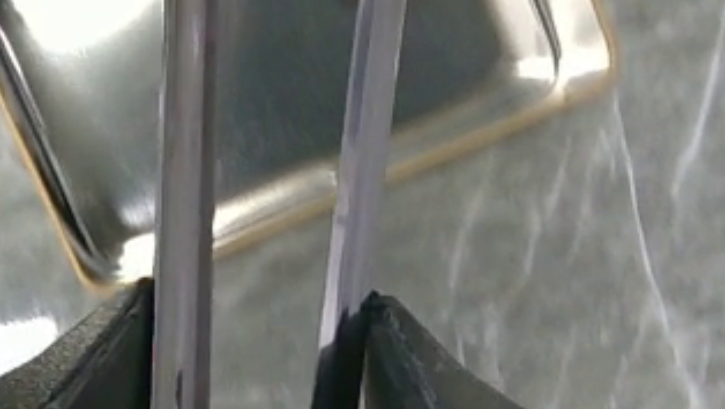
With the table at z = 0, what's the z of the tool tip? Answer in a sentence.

I'd estimate 0.19 m.

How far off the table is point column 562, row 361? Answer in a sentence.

Its height is 0.00 m.

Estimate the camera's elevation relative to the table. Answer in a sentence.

The camera is at 0.33 m.

